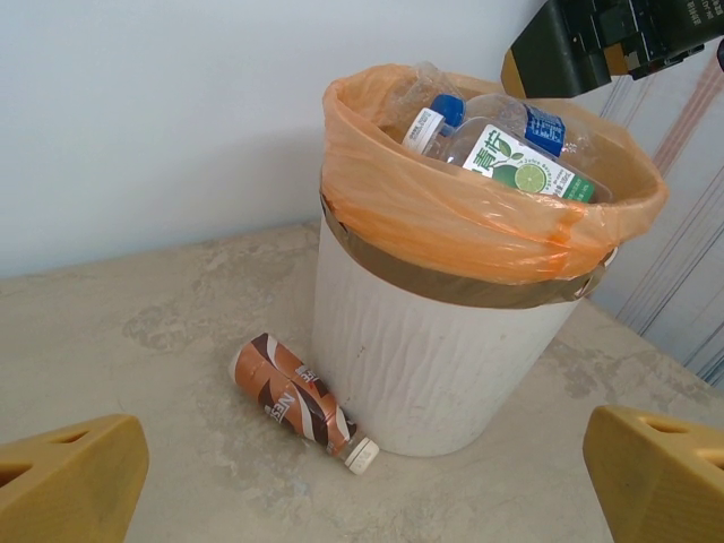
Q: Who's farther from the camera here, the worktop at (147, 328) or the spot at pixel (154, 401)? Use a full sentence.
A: Between the worktop at (147, 328) and the spot at pixel (154, 401), the greater distance from the camera belongs to the worktop at (147, 328).
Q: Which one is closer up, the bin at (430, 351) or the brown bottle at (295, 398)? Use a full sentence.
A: Looking at the bin at (430, 351) and the brown bottle at (295, 398), the camera sits closer to the bin.
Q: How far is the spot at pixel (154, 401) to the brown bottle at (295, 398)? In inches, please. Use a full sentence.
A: distance from the spot at pixel (154, 401) to the brown bottle at (295, 398) is roughly 5.8in
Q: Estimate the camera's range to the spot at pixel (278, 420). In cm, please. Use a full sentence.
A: From the viewpoint of this photo, the spot at pixel (278, 420) is 41.7cm away.
